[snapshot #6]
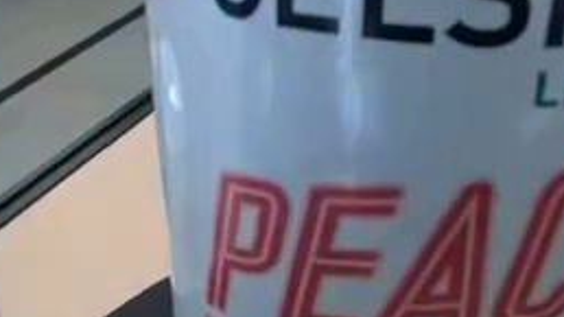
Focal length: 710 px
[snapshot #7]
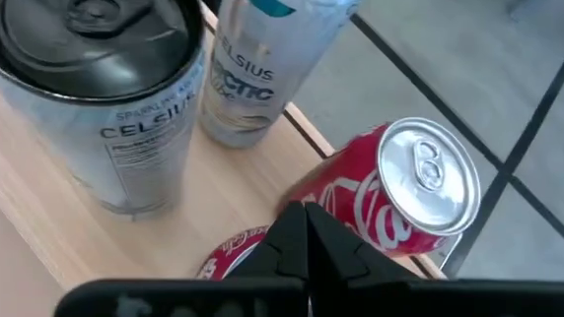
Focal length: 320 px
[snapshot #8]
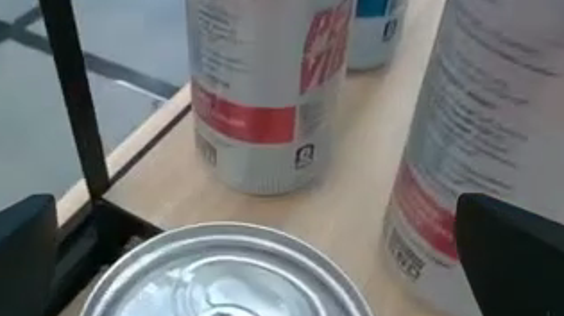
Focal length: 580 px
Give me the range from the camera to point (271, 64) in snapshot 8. Along the camera's viewing axis, point (271, 64) in snapshot 8 is 7.1 in out.
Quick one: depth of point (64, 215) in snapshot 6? Point (64, 215) in snapshot 6 has a depth from the camera of 13.7 in.
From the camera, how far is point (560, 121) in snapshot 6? Along the camera's viewing axis, point (560, 121) in snapshot 6 is 2.1 in out.
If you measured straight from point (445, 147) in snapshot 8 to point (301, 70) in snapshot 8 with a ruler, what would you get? The Euclidean distance from point (445, 147) in snapshot 8 to point (301, 70) in snapshot 8 measures 1.9 in.
